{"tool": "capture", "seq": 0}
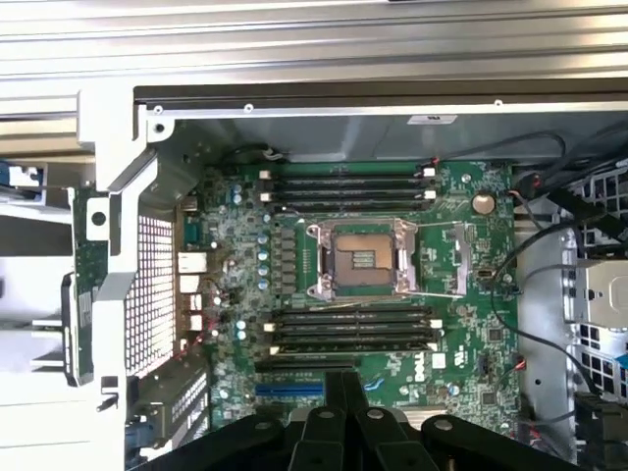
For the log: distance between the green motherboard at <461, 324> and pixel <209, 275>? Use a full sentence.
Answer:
The vector from the green motherboard at <461, 324> to pixel <209, 275> has a length of 237 mm.
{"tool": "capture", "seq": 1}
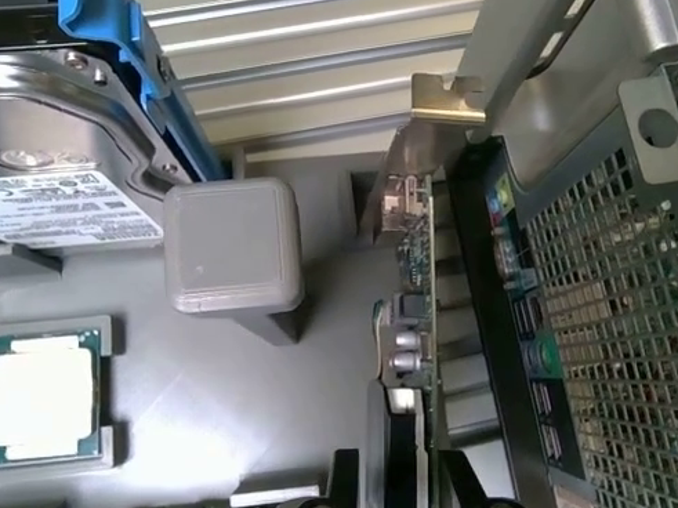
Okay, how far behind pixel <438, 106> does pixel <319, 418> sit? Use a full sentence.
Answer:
The depth of pixel <319, 418> exceeds that of pixel <438, 106> by 113 mm.
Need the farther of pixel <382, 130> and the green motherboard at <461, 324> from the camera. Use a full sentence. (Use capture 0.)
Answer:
Comparing pixel <382, 130> with the green motherboard at <461, 324>, the object at greater depth is the green motherboard at <461, 324>.
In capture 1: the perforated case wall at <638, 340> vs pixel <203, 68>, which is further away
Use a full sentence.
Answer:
Comparing how far the perforated case wall at <638, 340> and pixel <203, 68> are from the camera, the farther is pixel <203, 68>.
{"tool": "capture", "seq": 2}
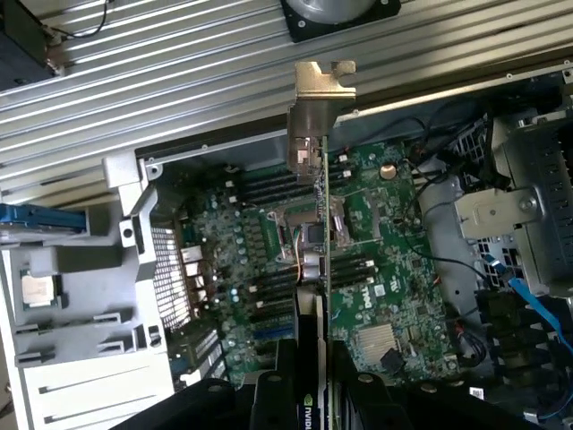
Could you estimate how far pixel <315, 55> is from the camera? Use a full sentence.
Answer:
Looking through the camera, pixel <315, 55> is about 495 mm away.
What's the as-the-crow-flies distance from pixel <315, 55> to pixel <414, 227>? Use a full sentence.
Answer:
The real-world distance between pixel <315, 55> and pixel <414, 227> is approximately 274 mm.
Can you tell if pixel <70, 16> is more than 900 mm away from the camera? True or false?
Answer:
false
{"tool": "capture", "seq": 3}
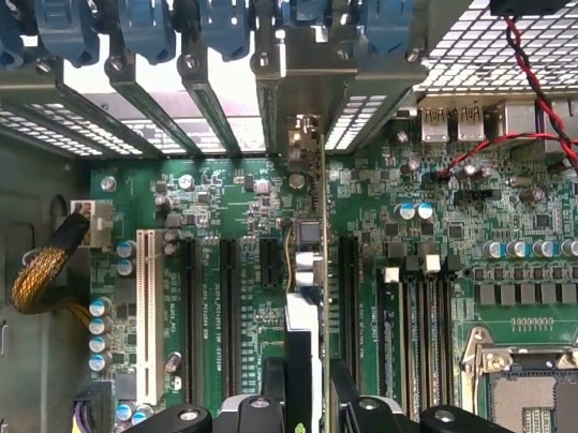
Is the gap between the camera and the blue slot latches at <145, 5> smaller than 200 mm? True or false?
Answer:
true
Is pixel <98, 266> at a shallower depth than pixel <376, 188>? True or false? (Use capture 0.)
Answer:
true
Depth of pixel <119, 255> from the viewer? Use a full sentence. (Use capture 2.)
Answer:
As far as I can tell, pixel <119, 255> is 477 mm from the camera.
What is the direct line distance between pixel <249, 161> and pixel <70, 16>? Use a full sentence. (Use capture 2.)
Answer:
The real-world distance between pixel <249, 161> and pixel <70, 16> is approximately 363 mm.
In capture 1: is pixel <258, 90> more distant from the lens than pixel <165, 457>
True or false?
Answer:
true
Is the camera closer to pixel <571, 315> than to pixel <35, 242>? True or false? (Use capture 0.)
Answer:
false
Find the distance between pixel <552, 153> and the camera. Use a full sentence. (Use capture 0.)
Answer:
As far as I can tell, pixel <552, 153> is 308 mm from the camera.
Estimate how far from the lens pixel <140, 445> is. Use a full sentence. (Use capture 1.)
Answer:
The range from the camera to pixel <140, 445> is 243 mm.
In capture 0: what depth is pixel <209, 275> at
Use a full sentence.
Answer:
As far as I can tell, pixel <209, 275> is 357 mm from the camera.
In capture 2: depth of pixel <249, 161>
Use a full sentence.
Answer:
The distance from the camera to pixel <249, 161> comes out to 440 mm.
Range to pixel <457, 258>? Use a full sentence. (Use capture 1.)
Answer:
Looking through the camera, pixel <457, 258> is about 261 mm away.
